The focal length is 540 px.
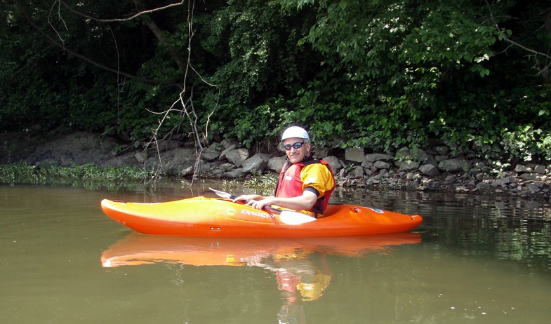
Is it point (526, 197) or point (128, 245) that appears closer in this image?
point (128, 245)

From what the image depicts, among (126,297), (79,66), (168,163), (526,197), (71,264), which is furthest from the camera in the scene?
(79,66)

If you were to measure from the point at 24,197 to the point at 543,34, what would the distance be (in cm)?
864

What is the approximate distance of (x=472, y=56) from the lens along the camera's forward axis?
7113 millimetres

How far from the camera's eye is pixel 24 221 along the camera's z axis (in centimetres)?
541

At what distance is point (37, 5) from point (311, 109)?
653 cm

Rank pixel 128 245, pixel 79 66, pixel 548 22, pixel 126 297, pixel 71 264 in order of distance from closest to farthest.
pixel 126 297 → pixel 71 264 → pixel 128 245 → pixel 548 22 → pixel 79 66

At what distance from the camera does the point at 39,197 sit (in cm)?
720

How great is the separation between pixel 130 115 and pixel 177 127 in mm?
1227

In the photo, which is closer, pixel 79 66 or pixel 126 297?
pixel 126 297

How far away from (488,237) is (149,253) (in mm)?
3117

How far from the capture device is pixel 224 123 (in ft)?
37.3

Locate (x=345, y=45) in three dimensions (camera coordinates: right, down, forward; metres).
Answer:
(1.04, -1.72, 7.93)

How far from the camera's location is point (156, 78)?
39.4ft

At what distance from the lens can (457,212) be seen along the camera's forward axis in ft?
21.6

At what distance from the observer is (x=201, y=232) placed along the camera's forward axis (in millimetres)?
4930

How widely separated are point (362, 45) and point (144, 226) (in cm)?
455

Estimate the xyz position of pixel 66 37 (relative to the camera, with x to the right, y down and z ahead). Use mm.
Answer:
(-4740, -2823, 12125)

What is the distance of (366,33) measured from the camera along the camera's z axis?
26.2ft

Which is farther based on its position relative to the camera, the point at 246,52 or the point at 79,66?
the point at 79,66

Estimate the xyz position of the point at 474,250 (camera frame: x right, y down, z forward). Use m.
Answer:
(1.69, 0.75, 4.54)

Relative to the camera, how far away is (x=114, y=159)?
37.9 ft

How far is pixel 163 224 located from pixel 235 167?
18.7ft
